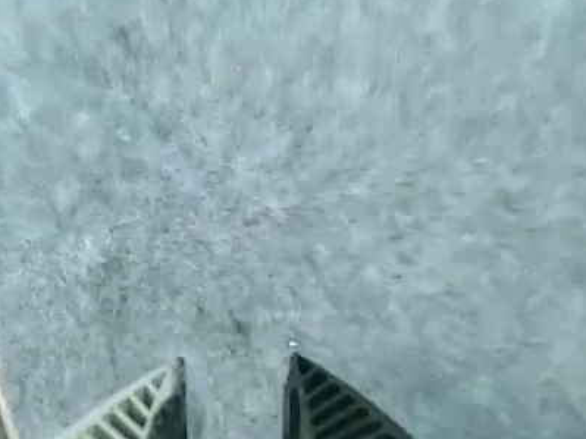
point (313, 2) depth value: 22.7 centimeters
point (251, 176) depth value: 21.5 centimeters
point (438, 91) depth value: 21.0 centimeters
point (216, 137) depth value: 22.1 centimeters
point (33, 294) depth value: 21.9 centimeters
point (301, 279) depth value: 20.4 centimeters
